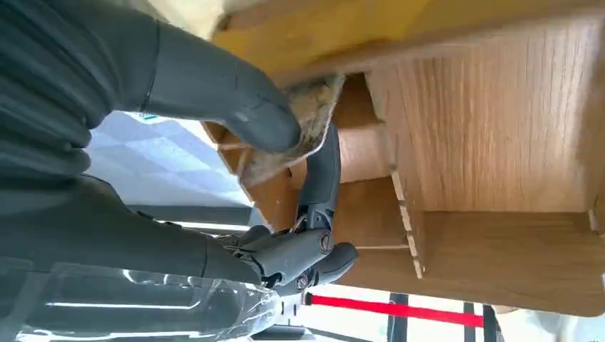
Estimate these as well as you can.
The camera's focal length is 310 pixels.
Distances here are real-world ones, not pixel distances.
Prompt: Distance of the point at 519,167 relative to the point at 489,323? A rough figure will do. Use a full sentence.
Response: The distance of the point at 489,323 from the point at 519,167 is about 0.90 m.

Prompt: Depth ordering question: the point at 519,167 in front of the point at 379,165 relative to the camera?
Response: yes

Prompt: How much farther off is the point at 145,179 than the point at 429,94? A rough figure will do. Use a full sentence.
Response: Behind the point at 429,94, at a greater camera distance, sits the point at 145,179, by 3.28 m.

Prompt: If you stretched a string from the point at 454,253 straight to the point at 122,132, how long would it be? A rough figure will do. Use a full sentence.
Response: The distance from the point at 454,253 to the point at 122,132 is 2.72 m.

Prompt: What's the z-distance of the point at 454,253 from the camera? A rough figure will do. Use a full sentence.
Response: From where the picture was taken, the point at 454,253 is about 0.21 m away.

